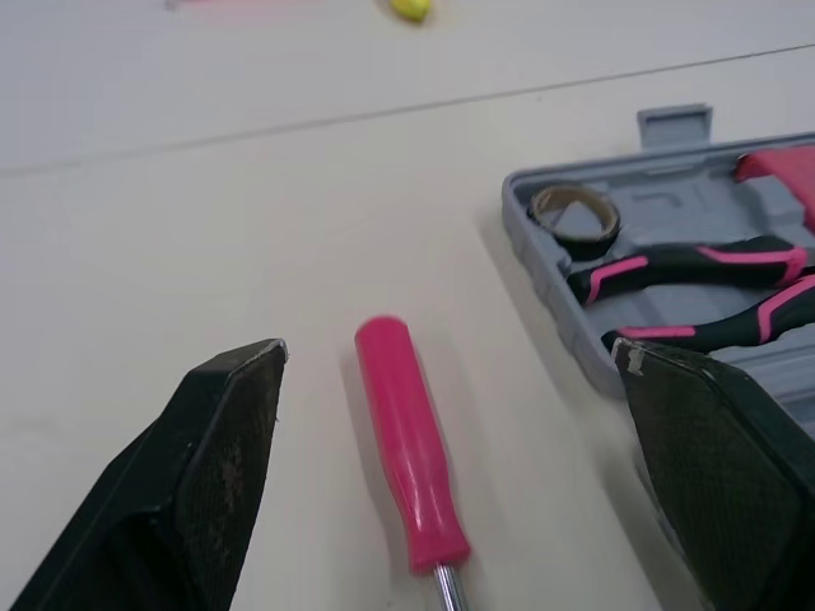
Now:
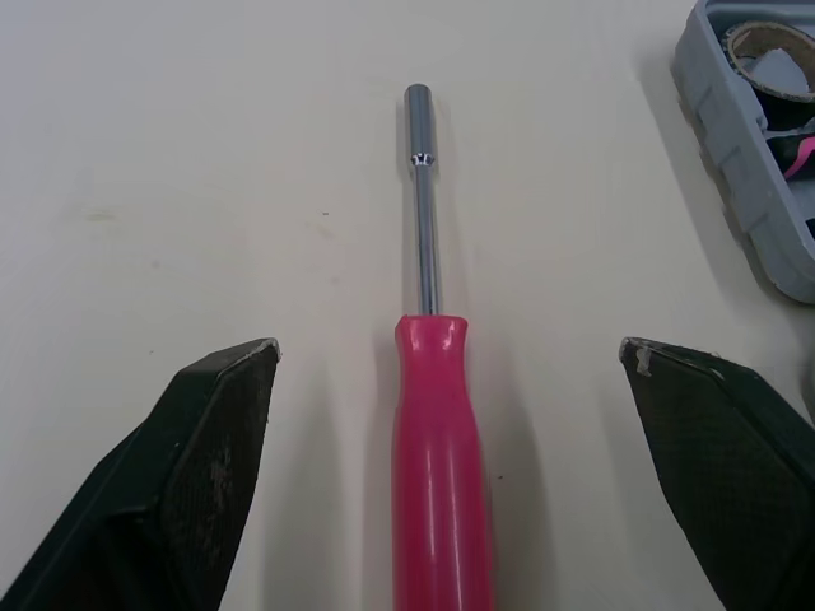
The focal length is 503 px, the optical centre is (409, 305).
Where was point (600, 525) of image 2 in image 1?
out of view
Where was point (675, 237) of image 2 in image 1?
[517, 361]
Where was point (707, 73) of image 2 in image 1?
[519, 230]
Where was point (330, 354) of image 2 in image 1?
hidden
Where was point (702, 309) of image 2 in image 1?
[545, 419]
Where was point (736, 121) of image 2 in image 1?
[543, 265]
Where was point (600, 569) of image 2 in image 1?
out of view
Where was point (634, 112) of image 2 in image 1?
[477, 265]
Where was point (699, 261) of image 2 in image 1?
[539, 378]
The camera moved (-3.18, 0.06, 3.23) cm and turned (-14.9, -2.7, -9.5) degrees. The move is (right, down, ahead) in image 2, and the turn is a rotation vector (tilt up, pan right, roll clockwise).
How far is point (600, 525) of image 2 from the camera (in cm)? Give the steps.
Match in image 1: out of view, so can't triangulate
Depth: about 11.6 cm
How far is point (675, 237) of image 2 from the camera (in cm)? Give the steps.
Match in image 1: (517, 361)
Lens distortion: small
With the camera's turn undone = (517, 361) rotated by (14.9, 2.7, 9.5) degrees = (542, 249)
Parallax in x = 542 - 675 = -133 px
Pixels from centre = 542 - 409 = 133 px
Depth = (focal length * move right - pixels from centre * move ahead) / parallax = (503 * (-3.18) - 133 * 3.23) / (-133) = (-1599.54 - 429.59) / (-133) = -2029.13 / (-133) = 15.3 cm
